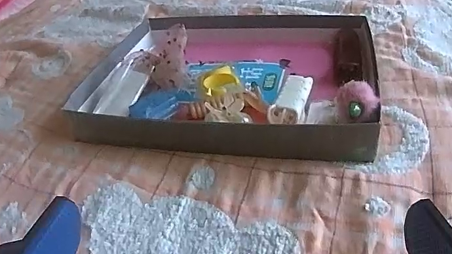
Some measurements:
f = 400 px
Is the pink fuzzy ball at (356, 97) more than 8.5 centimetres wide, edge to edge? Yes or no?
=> no
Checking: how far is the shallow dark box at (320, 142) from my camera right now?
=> 32.3 centimetres
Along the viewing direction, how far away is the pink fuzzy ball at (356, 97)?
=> 32.6 centimetres
